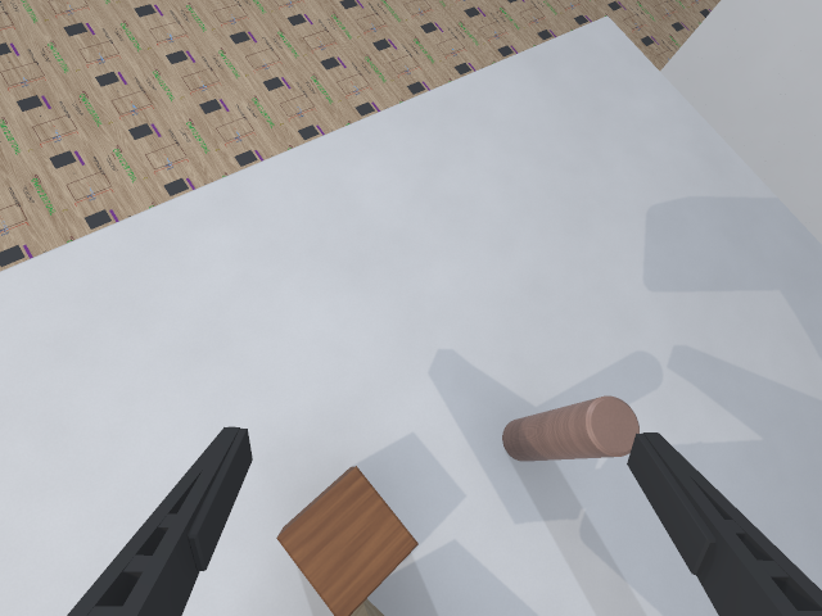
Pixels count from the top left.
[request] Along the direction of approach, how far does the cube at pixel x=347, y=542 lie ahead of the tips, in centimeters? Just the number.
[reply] 2
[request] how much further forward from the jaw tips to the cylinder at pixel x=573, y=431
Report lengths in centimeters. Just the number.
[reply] 3
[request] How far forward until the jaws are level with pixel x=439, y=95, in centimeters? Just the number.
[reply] 22
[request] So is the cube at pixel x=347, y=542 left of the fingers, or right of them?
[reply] left
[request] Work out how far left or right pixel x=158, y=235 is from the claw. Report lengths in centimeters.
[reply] left by 13
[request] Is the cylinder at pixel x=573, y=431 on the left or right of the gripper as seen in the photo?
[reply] right
